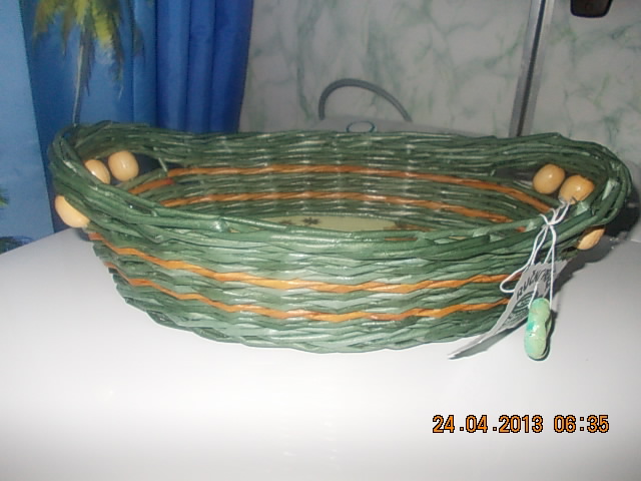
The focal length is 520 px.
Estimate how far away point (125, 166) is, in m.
0.342
